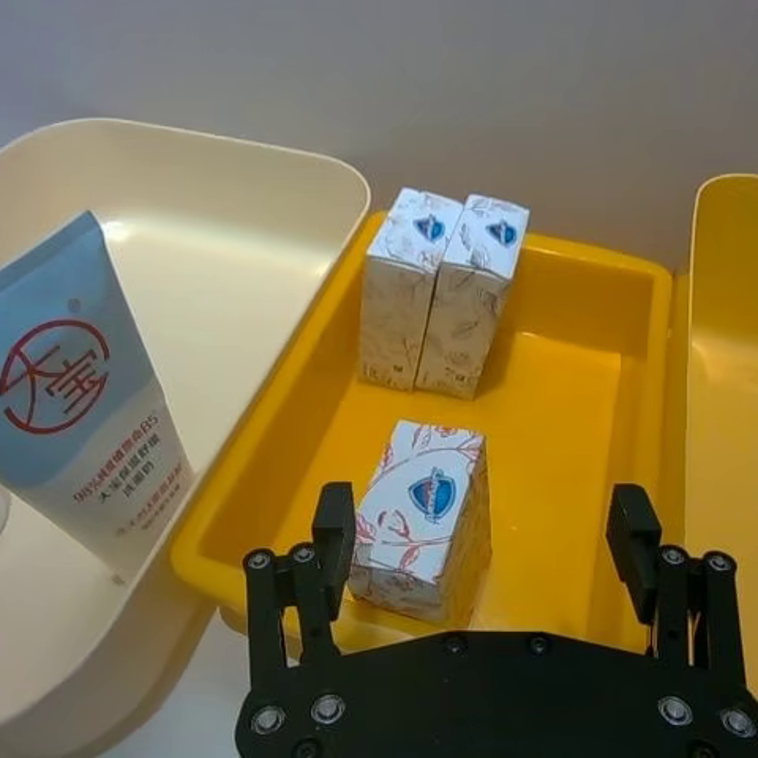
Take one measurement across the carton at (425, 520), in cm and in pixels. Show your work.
True size ≈ 6.7 cm
Endpoints: (410, 615), (442, 426)
Size in pixels = sqrt((442 - 410)^2 + (615 - 426)^2) = 192 px
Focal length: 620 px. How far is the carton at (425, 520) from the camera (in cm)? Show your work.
Depth = focal length * true size / size in pixels = 620 * 6.7 / 192 = 21.6 cm
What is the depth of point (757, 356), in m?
0.40
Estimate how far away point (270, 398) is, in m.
0.28
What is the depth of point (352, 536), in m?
0.16
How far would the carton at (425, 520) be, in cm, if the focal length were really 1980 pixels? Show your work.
Depth = focal length * true size / size in pixels = 1980 * 6.7 / 192 = 69.1 cm
